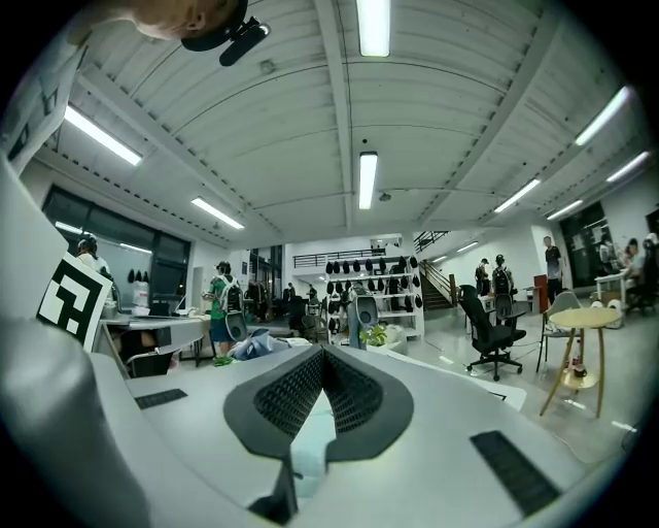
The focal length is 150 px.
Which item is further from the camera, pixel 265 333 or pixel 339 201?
pixel 339 201

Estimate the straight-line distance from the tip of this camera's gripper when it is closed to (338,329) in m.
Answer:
3.149

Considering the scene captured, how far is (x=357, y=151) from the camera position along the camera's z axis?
5.693ft

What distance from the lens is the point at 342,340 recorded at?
8.380ft

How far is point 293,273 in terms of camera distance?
5.828 meters

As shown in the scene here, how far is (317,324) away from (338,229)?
2.404 metres

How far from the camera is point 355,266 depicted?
317.7cm

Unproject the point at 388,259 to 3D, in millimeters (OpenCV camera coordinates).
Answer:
(1358, -202, 3154)

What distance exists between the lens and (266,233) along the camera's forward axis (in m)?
4.039

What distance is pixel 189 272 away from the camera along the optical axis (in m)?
3.154

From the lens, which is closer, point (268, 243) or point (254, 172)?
point (254, 172)

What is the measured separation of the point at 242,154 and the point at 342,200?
1866 millimetres

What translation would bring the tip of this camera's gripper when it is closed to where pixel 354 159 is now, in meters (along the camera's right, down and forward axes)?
(0.426, -1.572, 1.775)

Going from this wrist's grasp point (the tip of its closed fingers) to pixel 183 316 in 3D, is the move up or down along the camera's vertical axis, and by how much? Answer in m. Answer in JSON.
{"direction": "down", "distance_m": 0.706}

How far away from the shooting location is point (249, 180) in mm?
2150

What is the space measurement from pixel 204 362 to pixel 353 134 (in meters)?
3.877

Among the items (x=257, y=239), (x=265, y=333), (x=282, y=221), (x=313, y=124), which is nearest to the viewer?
(x=265, y=333)

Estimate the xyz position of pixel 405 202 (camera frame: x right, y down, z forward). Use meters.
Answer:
(1.672, -1.375, 2.880)

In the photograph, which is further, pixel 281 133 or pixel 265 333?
pixel 281 133

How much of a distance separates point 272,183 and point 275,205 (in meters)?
0.647

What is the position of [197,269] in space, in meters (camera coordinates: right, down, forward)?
(-3.060, 0.016, 3.141)

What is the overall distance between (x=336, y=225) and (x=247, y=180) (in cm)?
230.8

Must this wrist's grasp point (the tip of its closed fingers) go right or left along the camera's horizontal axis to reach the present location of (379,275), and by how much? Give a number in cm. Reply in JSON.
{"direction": "right", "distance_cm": 113.2}

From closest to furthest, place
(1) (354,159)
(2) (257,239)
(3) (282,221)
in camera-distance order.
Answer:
1. (1) (354,159)
2. (3) (282,221)
3. (2) (257,239)

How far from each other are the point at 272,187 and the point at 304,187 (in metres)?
0.538

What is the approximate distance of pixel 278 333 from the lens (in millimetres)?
3795

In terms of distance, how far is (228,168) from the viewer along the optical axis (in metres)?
1.819
